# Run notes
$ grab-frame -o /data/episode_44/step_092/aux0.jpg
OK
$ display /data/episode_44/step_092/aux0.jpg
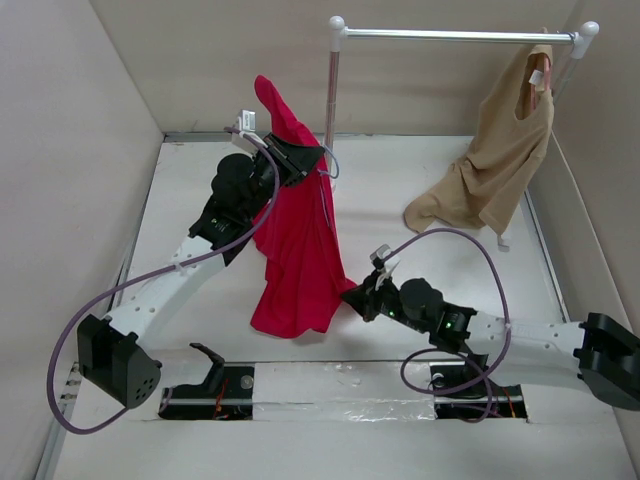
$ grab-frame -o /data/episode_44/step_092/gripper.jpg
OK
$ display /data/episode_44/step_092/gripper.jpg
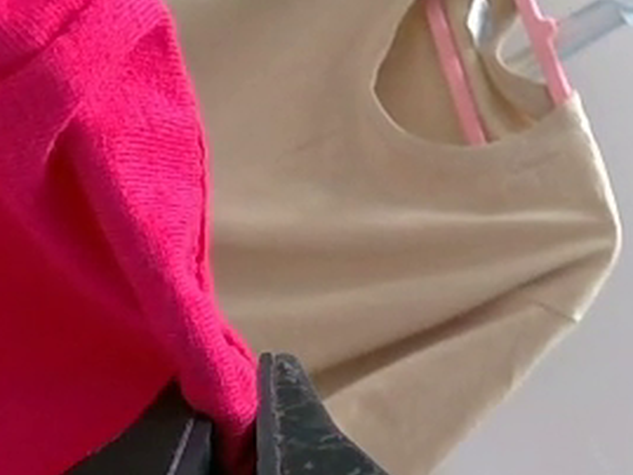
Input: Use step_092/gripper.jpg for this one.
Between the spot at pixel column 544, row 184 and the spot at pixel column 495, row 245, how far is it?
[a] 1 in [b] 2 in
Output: b
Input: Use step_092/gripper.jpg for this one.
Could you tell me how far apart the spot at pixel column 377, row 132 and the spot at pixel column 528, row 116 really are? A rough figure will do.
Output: 4 in
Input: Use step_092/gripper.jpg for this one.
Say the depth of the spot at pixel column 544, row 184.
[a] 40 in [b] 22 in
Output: b
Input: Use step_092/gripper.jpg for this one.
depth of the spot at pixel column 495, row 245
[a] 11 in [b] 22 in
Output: b
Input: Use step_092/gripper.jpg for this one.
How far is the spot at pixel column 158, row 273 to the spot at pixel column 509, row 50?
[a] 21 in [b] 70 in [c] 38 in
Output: a
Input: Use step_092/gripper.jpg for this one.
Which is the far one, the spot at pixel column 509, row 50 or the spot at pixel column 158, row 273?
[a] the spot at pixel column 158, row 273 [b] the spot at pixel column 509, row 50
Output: b
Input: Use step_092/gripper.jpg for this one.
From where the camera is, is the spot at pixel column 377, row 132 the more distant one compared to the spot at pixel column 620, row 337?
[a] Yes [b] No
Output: b
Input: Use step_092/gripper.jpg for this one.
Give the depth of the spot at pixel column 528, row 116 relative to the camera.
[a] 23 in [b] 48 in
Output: a
